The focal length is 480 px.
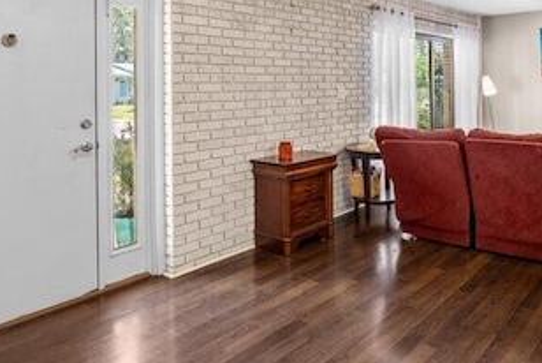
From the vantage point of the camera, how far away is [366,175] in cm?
476

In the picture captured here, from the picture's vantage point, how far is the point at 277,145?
4246 mm

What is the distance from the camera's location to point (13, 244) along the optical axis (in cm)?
306

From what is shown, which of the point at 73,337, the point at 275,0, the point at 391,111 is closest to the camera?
the point at 73,337

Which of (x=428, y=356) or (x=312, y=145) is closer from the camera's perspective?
(x=428, y=356)

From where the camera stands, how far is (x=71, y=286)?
131 inches

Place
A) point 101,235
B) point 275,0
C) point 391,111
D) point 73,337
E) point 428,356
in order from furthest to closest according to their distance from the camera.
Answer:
1. point 391,111
2. point 275,0
3. point 101,235
4. point 73,337
5. point 428,356

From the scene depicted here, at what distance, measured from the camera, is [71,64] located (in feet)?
10.2

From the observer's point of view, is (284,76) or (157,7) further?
(284,76)

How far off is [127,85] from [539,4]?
5.31 metres

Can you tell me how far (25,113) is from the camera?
298 centimetres

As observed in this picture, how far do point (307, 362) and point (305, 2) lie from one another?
3.09 meters

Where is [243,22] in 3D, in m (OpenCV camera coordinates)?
(-0.20, -1.29, 3.82)

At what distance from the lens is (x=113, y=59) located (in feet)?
10.8

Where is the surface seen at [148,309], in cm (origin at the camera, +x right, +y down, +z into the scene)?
(-70, 74, 318)

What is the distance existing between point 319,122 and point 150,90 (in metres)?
1.71

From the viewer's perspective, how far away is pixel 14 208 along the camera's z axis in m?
3.04

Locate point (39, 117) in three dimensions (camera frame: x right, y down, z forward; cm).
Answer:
(-131, -40, 303)

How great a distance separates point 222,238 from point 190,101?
3.59 ft

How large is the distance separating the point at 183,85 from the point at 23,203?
3.97ft

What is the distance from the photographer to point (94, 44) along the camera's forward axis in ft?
10.4

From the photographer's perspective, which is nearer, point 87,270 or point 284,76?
point 87,270

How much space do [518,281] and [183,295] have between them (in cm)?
219
